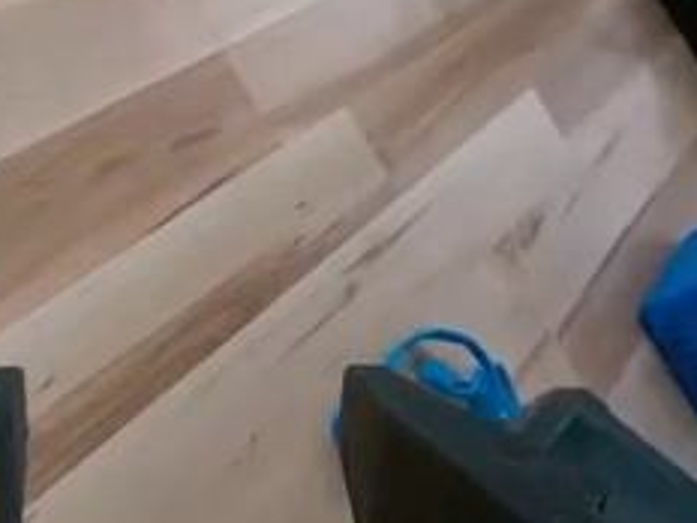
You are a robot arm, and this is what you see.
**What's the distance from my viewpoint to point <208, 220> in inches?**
The depth at point <208, 220> is 13.4 inches.

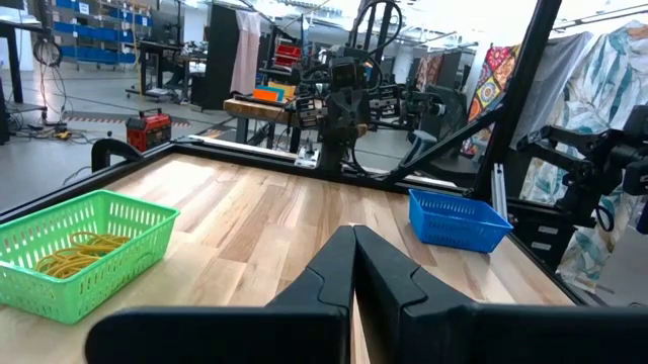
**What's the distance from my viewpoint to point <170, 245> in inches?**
The depth at point <170, 245> is 16.5 inches.

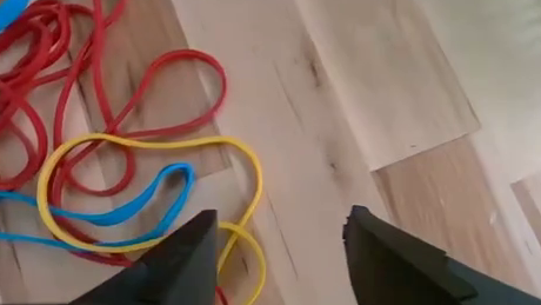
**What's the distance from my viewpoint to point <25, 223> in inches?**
The depth at point <25, 223> is 4.9 inches.

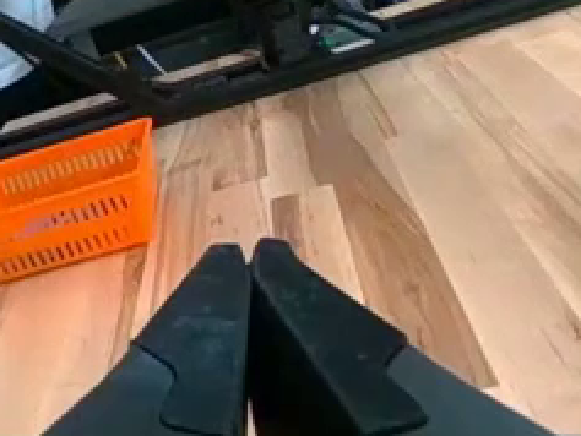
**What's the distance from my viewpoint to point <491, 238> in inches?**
The depth at point <491, 238> is 17.8 inches.

